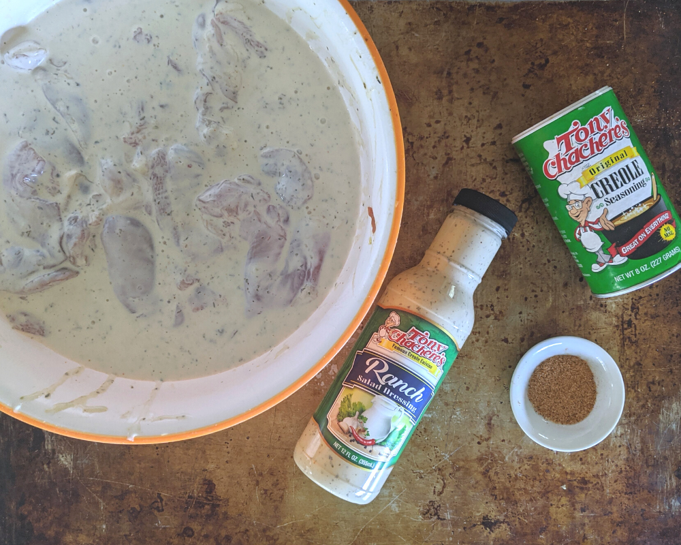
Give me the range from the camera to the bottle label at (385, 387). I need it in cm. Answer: 36.8 cm.
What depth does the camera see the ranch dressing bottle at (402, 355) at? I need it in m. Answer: 0.367 m.
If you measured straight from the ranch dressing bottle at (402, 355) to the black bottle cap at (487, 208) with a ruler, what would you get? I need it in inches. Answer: 4.0 in.
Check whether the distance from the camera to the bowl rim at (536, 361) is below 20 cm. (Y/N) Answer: N.
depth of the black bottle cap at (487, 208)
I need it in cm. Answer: 37.0 cm.
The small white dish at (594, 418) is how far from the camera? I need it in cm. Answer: 41.6 cm.
